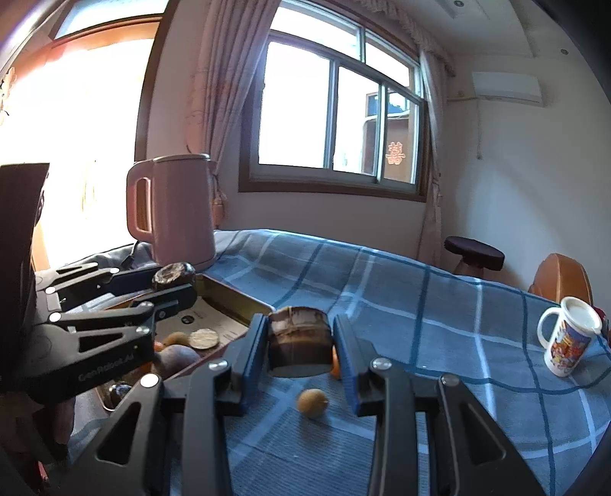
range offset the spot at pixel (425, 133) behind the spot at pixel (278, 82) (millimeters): 735
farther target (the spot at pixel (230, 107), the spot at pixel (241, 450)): spot at pixel (230, 107)
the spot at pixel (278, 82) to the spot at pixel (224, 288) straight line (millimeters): 1377
